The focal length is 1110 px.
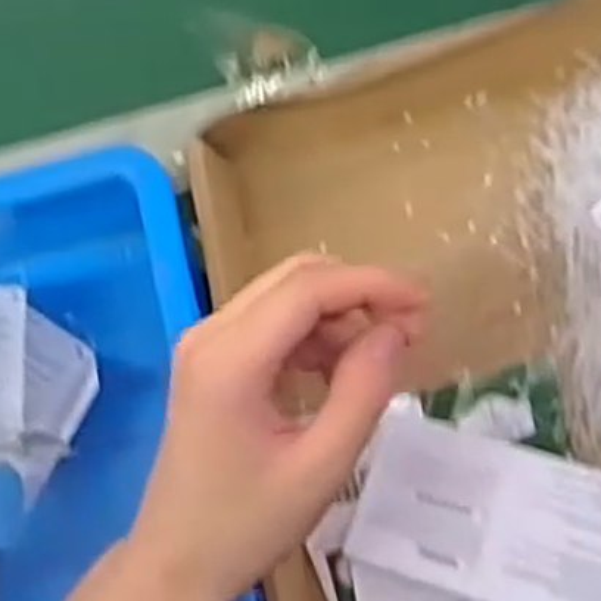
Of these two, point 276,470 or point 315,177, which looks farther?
point 315,177

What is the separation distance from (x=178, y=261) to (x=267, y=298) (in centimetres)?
10.4

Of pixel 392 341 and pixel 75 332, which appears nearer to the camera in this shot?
pixel 392 341

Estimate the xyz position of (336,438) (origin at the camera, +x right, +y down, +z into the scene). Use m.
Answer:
(0.012, 0.047, 0.374)

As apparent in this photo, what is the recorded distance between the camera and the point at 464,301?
515mm

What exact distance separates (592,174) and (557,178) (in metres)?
0.017

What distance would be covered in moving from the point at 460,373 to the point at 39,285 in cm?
21.1

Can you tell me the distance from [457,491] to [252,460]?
160mm

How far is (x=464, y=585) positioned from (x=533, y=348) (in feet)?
0.366

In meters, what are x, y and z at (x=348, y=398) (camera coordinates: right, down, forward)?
(0.016, 0.033, 0.376)

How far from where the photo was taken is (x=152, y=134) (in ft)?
1.907

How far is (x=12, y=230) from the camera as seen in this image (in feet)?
1.847

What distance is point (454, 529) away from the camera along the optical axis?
0.493m

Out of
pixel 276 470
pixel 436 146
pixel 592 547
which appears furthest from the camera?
pixel 436 146

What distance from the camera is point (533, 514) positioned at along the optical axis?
19.10 inches

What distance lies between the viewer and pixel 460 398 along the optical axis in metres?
0.509

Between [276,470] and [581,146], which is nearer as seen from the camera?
[276,470]

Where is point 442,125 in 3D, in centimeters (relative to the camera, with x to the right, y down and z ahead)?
(6.7, -8.3, 52.4)

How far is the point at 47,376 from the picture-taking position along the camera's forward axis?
0.559 meters

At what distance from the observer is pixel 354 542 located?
500 millimetres

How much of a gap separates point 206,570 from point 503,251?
0.717 feet

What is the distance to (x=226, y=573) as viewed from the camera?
0.372 meters

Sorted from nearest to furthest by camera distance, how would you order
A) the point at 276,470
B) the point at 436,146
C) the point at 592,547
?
1. the point at 276,470
2. the point at 592,547
3. the point at 436,146
